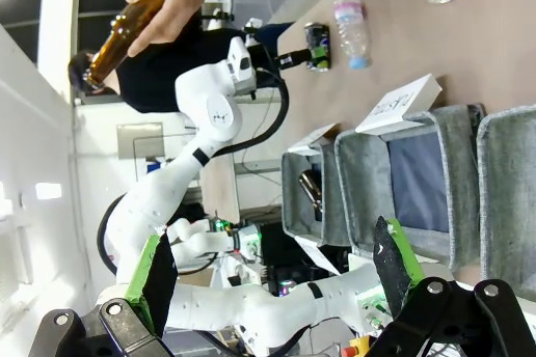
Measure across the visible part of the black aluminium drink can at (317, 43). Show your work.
Real size ~ 11.6 cm
Endpoints: (316, 22), (319, 71)
Apparent size = sqrt((319 - 316)**2 + (71 - 22)**2) = 49 px
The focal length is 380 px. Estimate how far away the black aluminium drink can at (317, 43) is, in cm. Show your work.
Distance from the camera = focal length * real size / apparent size = 380 * 11.6 / 49 = 90.0 cm
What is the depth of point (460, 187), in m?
0.43
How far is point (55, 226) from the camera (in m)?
3.69
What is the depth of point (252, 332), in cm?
87.0
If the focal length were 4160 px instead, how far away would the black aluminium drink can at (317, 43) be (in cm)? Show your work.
Distance from the camera = focal length * real size / apparent size = 4160 * 11.6 / 49 = 984.8 cm
